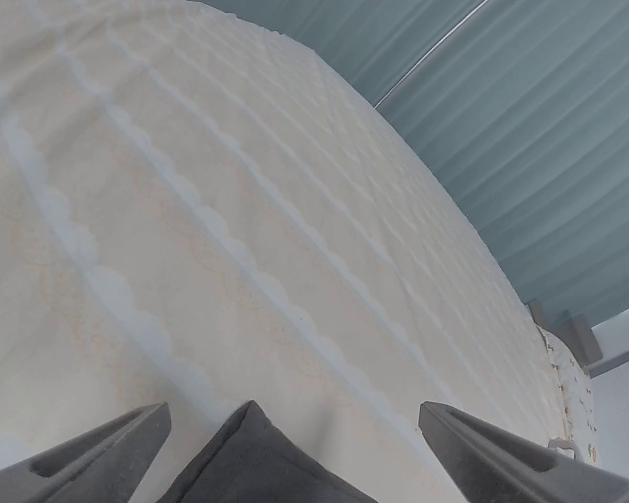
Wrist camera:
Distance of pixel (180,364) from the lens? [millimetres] Approximately 109 millimeters.
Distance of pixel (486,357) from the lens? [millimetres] Approximately 376 millimeters.
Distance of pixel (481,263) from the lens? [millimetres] Approximately 701 millimeters.
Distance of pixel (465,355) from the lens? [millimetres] Approximately 320 millimeters.
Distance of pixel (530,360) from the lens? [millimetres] Approximately 614 millimeters.
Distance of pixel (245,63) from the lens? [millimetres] Approximately 388 millimeters.
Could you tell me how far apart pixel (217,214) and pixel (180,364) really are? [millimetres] 100 millimeters or so.
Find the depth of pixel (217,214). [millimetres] Estimated at 174 millimeters.
